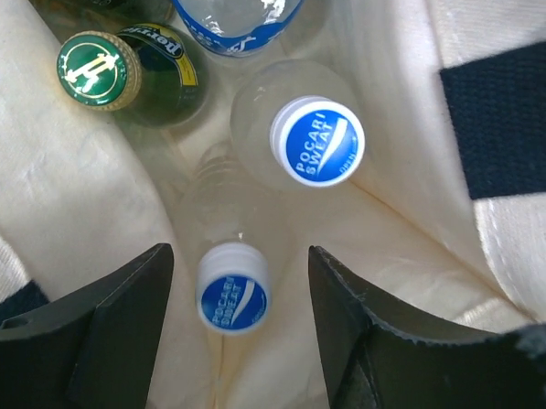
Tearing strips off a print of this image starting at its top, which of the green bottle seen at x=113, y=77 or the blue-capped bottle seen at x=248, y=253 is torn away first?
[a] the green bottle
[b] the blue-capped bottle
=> a
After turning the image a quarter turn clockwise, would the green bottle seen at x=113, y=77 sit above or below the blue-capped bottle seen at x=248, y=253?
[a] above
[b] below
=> a
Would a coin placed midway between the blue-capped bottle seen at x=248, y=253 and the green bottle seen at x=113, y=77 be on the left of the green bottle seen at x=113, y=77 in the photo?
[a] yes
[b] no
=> b
